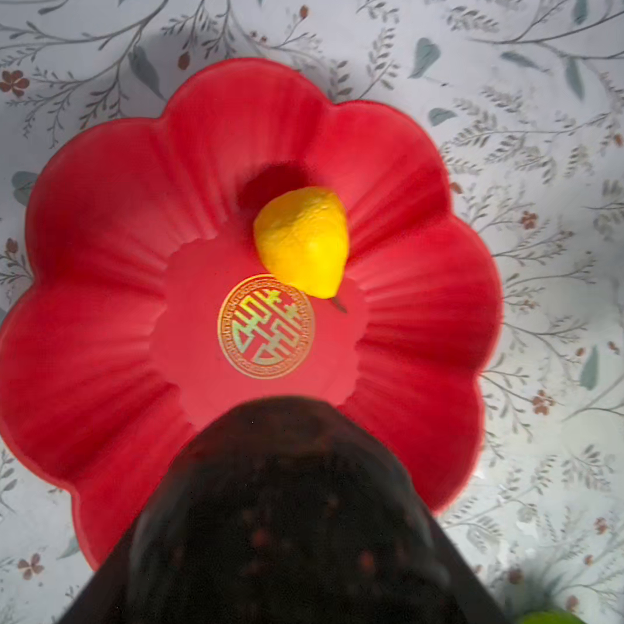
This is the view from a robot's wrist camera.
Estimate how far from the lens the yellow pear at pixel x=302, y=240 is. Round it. 20 centimeters
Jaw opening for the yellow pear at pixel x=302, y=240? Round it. 5 centimeters
